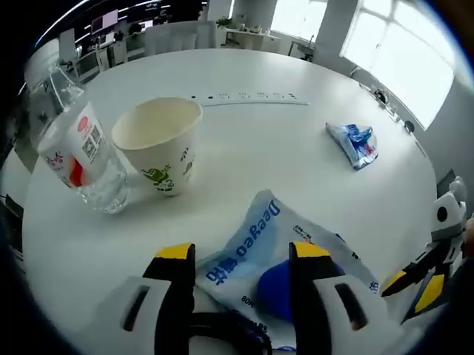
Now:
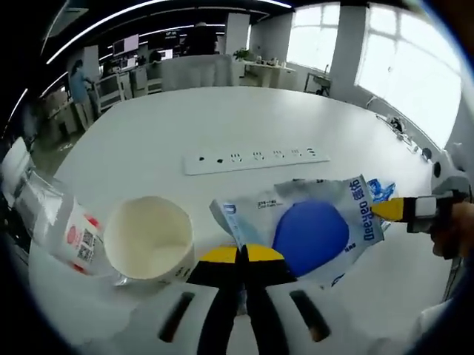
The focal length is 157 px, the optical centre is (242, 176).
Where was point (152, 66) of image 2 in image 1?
[132, 38]
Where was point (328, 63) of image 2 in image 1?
[314, 34]
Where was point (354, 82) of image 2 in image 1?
[339, 53]
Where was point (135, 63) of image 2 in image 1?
[113, 39]
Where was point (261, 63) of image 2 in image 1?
[244, 30]
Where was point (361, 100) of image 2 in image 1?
[345, 69]
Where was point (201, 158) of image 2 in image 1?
[193, 97]
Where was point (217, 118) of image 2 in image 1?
[204, 70]
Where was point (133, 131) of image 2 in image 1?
[124, 87]
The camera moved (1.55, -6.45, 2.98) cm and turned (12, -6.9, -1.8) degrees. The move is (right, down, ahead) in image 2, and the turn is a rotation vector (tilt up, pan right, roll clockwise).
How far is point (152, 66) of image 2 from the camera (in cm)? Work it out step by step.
Match in image 1: (132, 38)
Lens distortion: too large to triangulate
Depth ≈ 149.8 cm
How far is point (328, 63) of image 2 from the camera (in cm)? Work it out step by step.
Match in image 1: (314, 34)
Lens distortion: too large to triangulate
Depth ≈ 201.9 cm
